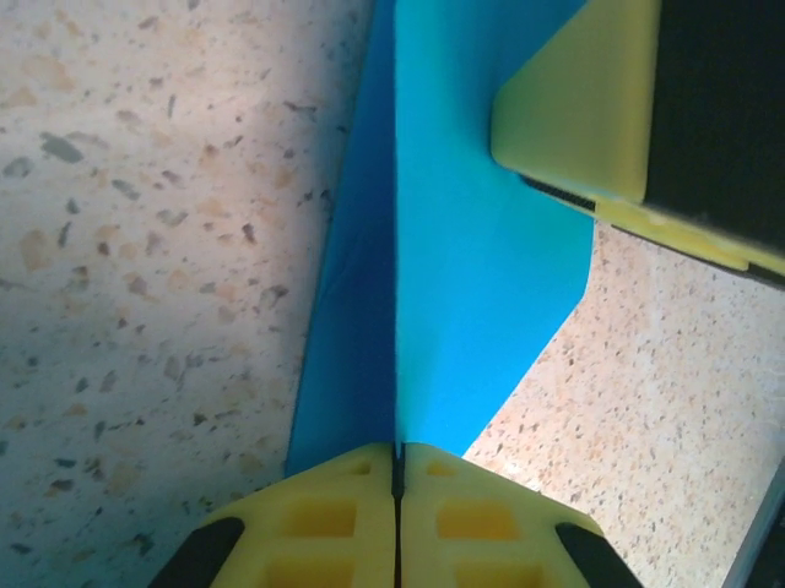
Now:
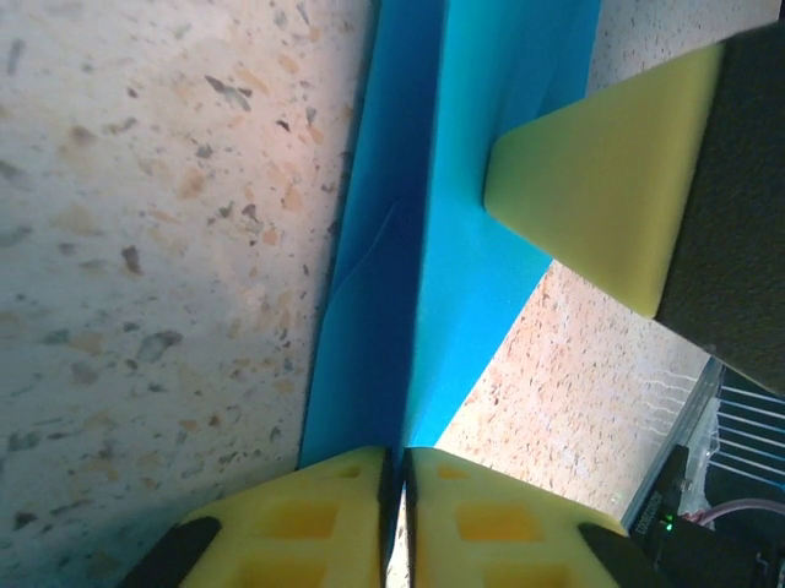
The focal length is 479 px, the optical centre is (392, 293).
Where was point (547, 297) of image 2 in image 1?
[608, 262]
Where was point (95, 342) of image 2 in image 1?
[231, 292]
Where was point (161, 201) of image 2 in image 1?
[264, 191]
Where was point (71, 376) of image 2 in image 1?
[219, 316]
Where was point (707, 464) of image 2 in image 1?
out of view
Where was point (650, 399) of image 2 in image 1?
[764, 375]
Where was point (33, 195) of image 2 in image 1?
[187, 191]
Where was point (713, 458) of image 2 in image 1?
out of view
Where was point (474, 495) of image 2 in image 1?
on the gripper
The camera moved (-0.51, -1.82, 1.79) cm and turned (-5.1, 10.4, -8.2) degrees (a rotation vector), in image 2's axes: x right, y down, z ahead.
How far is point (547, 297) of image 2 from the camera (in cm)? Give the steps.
Match in image 1: (608, 262)
Lens distortion: small
Without the rotation = (608, 262) rotated by (5.1, -10.4, 8.2) degrees = (517, 246)
Shift in y = 246 − 297 = -51 px
Pixels from centre = 246 − 293 = -47 px
Depth = (focal length × move down − pixels from centre × move ahead) ÷ shift = (479 × (-1.82) − (-47) × 1.79) ÷ (-51) = (-871.78 − (-84.13)) ÷ (-51) = -787.65 ÷ (-51) = 15.4 cm
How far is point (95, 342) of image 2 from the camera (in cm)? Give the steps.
Match in image 1: (231, 292)
Lens distortion: small
Without the rotation = (231, 292) rotated by (5.1, -10.4, 8.2) degrees = (131, 216)
Shift in y = 216 − 342 = -126 px
Pixels from centre = 216 − 293 = -77 px
Depth = (focal length × move down − pixels from centre × move ahead) ÷ shift = (479 × (-1.82) − (-77) × 1.79) ÷ (-126) = (-871.78 − (-137.83)) ÷ (-126) = -733.95 ÷ (-126) = 5.8 cm
